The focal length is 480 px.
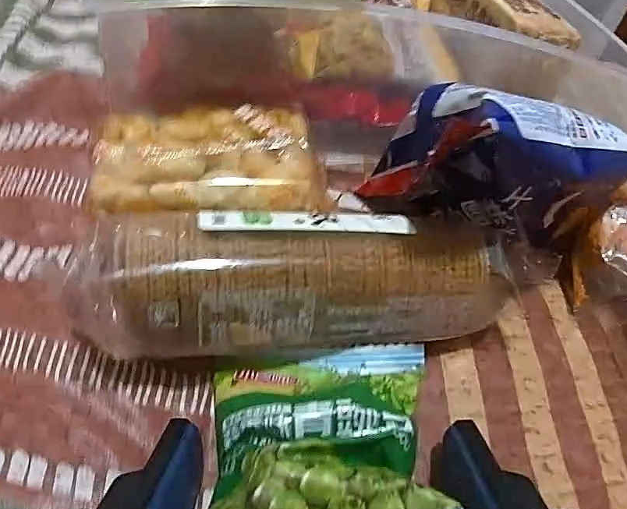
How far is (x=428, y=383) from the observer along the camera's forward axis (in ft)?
0.442

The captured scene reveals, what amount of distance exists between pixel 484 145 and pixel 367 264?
44 millimetres

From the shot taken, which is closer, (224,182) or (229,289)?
(229,289)

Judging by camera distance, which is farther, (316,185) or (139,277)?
(316,185)

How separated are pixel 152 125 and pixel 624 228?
175 mm

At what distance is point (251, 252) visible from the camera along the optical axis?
0.116 meters

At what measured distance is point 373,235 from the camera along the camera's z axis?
12.6 centimetres

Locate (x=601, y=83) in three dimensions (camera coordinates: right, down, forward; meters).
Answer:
(0.125, -0.079, 0.174)

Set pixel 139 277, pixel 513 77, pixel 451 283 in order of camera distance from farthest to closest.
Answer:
pixel 513 77 → pixel 451 283 → pixel 139 277

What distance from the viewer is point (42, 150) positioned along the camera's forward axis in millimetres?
181

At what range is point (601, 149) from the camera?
133 millimetres

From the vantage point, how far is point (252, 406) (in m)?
0.110

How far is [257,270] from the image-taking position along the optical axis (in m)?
0.115

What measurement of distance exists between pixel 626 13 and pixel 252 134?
2417 mm

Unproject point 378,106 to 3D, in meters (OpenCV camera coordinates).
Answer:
(0.025, -0.058, 0.179)

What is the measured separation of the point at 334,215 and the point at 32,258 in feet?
0.345

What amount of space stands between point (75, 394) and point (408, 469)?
9.0 cm

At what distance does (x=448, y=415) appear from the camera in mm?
128

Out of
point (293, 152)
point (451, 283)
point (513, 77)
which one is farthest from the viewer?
point (513, 77)

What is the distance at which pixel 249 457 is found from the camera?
3.92 inches

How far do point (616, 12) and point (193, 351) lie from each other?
2.509m

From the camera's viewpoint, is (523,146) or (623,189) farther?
(623,189)

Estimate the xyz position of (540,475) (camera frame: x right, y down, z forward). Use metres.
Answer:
(0.065, 0.061, 0.114)
